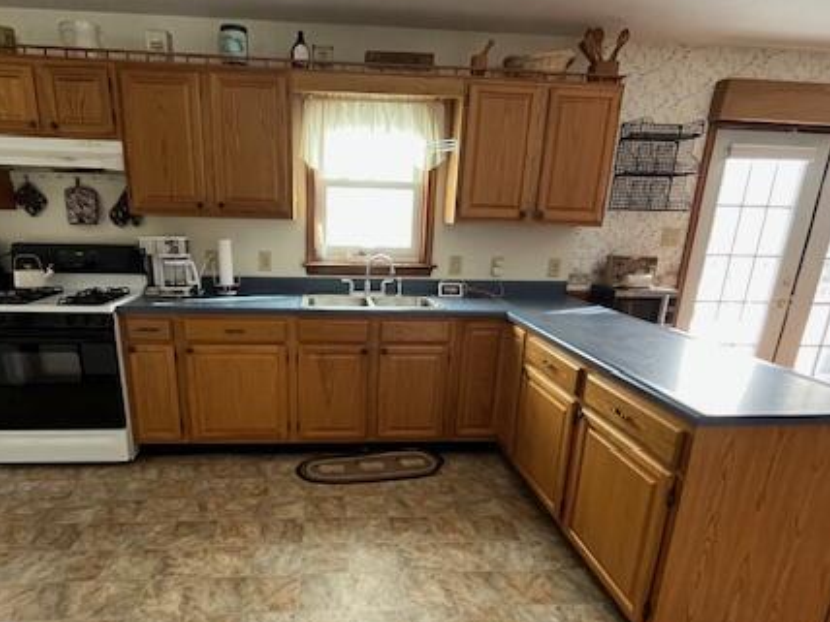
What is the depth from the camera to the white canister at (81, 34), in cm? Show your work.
Opposite edges: (58, 34), (100, 34)
Actual size parallel to the image plane ≈ 23.0 cm
Apparent size = 100 − 58 = 42 px
Focal length ≈ 510 px
Depth = focal length × actual size / apparent size = 510 × 23.0 / 42 = 279.3 cm
